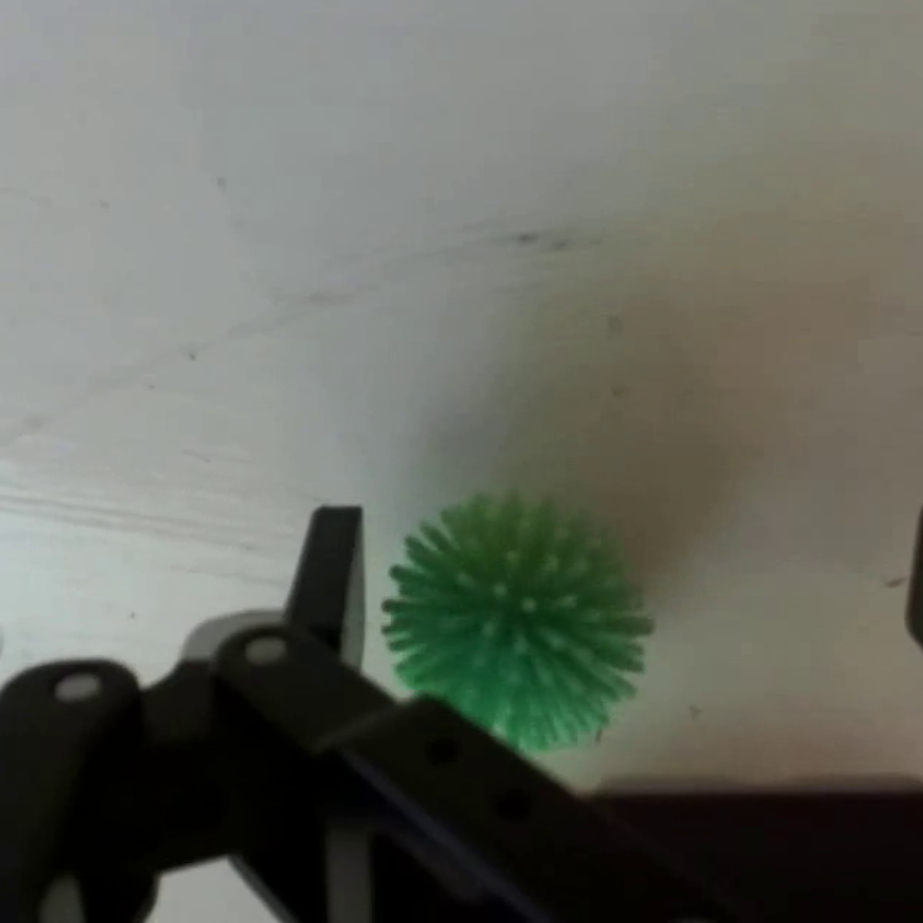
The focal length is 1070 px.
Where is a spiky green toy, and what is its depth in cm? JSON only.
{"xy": [518, 626], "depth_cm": 15.1}
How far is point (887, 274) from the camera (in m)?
0.167
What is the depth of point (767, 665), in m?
0.180
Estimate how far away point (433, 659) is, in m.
0.154
